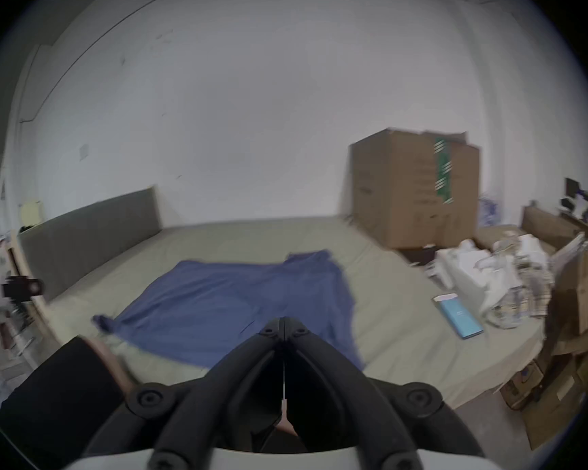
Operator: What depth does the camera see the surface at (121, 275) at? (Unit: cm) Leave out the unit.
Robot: 60.7
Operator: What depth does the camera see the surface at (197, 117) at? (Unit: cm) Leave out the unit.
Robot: 113.0
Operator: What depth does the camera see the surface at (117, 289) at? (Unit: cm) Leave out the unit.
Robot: 50.6
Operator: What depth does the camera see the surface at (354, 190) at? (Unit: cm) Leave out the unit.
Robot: 122.2
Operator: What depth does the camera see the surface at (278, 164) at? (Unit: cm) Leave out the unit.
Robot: 125.3
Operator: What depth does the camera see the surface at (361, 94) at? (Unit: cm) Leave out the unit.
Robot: 105.9
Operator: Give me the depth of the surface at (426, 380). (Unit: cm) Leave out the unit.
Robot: 22.7
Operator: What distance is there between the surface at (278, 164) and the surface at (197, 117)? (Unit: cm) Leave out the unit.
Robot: 71.7
